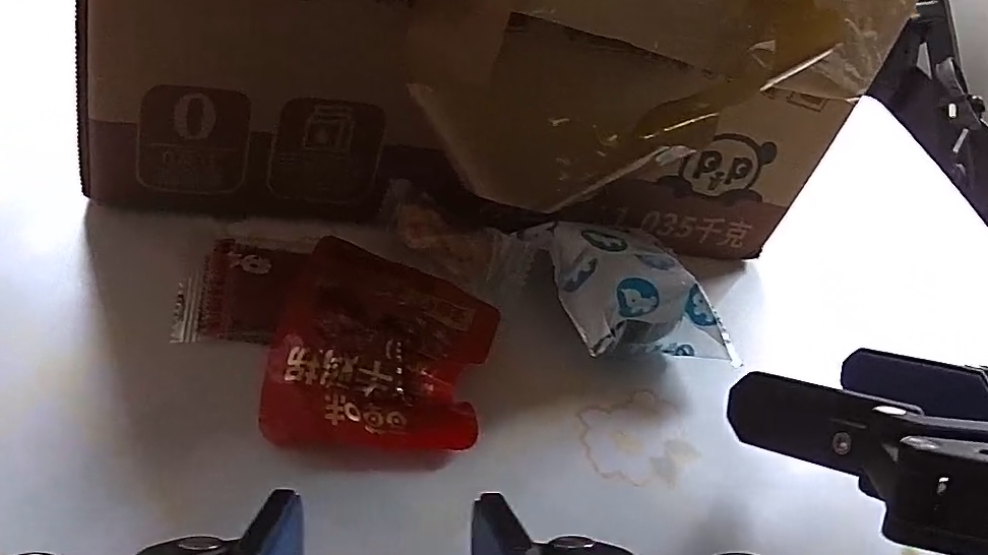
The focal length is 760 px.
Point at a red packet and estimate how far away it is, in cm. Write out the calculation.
Pixel: (372, 354)
Edge pixels: (274, 336), (467, 370)
Size in the image = √((467 − 274)² + (370 − 336)²) = 196 px
Physical size ≈ 5.8 cm
Depth = focal length × physical size / size in the image = 760 × 5.8 / 196 = 22.5 cm
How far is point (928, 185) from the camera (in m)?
0.477
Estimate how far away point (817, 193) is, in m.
0.398
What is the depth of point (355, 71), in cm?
22.6
